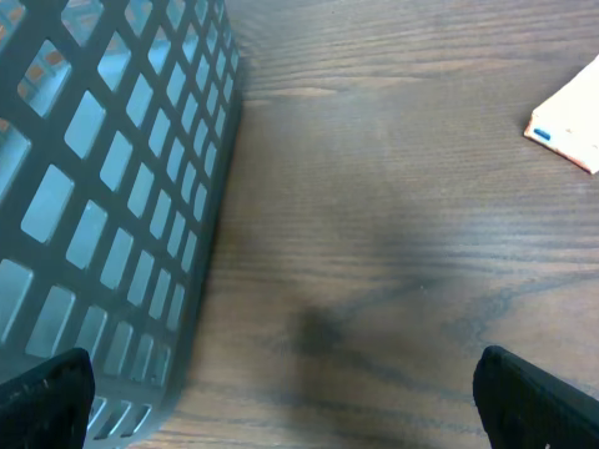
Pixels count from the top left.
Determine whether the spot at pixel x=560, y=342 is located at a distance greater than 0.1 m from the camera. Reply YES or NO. YES
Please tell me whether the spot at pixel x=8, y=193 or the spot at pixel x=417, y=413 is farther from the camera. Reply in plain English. The spot at pixel x=417, y=413 lies farther out.
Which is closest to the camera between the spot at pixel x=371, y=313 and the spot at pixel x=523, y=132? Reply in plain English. The spot at pixel x=371, y=313.
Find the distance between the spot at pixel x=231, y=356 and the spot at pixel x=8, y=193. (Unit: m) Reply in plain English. Around 0.177 m, point to point.
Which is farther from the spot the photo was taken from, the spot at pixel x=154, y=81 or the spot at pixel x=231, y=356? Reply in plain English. I'd go with the spot at pixel x=231, y=356.
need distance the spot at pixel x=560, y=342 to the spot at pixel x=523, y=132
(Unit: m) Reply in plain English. 0.149 m
